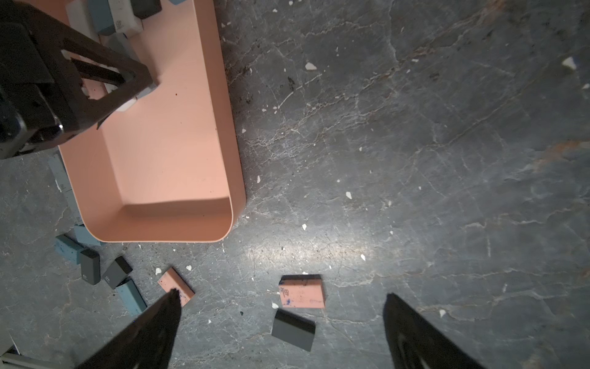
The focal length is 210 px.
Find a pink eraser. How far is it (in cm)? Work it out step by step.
Location: (171, 281)
Edges: (163, 274), (189, 300)
Span in the image = sqrt((189 - 163)^2 + (300 - 274)^2) = 37 px
Real span: about 4.4 cm
Depth = focal length * real span / span in the image = 210 * 4.4 / 37 = 25.0 cm
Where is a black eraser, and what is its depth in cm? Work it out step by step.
Location: (89, 255)
Edges: (89, 249), (91, 284)
Span in the image = sqrt((91 - 89)^2 + (284 - 249)^2) = 35 px
Real span: about 4.9 cm
Depth = focal length * real span / span in the image = 210 * 4.9 / 35 = 29.4 cm
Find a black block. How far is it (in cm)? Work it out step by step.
Location: (293, 329)
Edges: (273, 322), (314, 337)
Span in the image = sqrt((314 - 273)^2 + (337 - 322)^2) = 44 px
Real span: about 4.5 cm
Depth = focal length * real span / span in the image = 210 * 4.5 / 44 = 21.5 cm
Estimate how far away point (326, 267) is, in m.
0.206
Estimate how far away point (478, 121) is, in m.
0.150
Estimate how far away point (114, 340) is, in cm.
6.7
